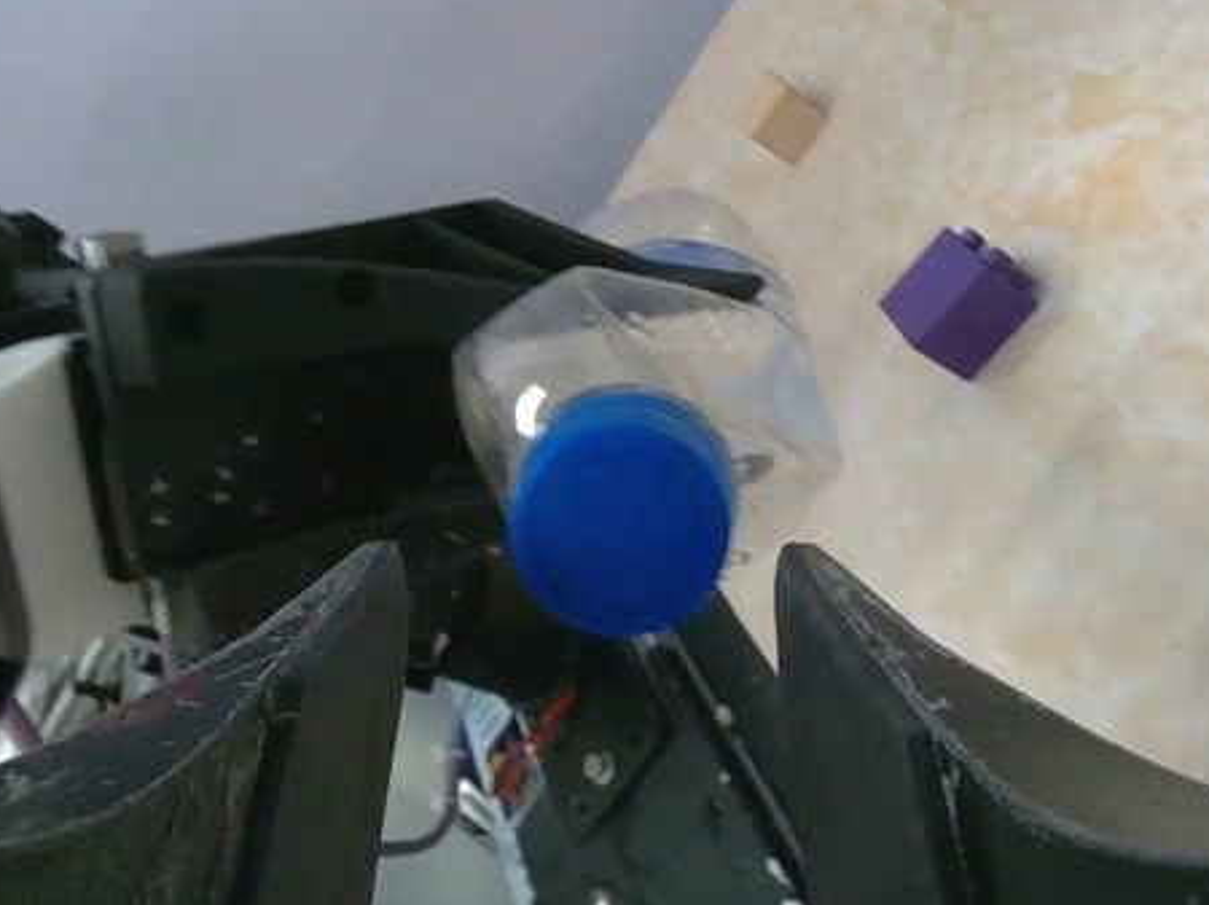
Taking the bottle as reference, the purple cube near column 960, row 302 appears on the right side in the photo.
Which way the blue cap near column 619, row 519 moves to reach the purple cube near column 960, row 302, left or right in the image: right.
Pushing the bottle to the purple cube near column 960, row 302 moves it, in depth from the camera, farther
